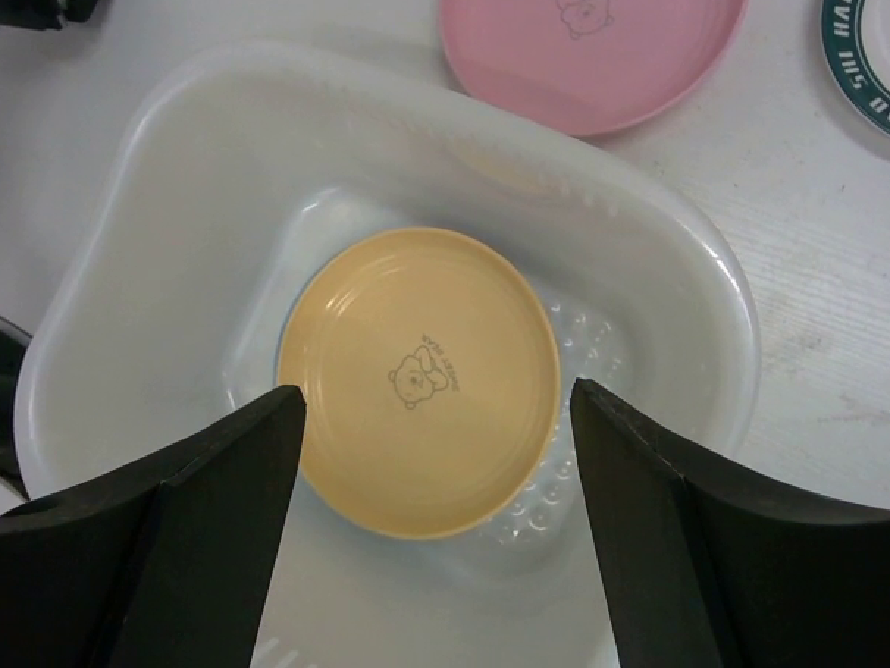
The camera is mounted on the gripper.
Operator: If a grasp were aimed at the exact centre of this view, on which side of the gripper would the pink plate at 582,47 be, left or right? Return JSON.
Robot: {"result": "right"}
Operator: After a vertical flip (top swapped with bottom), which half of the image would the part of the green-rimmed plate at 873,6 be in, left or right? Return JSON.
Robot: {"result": "right"}
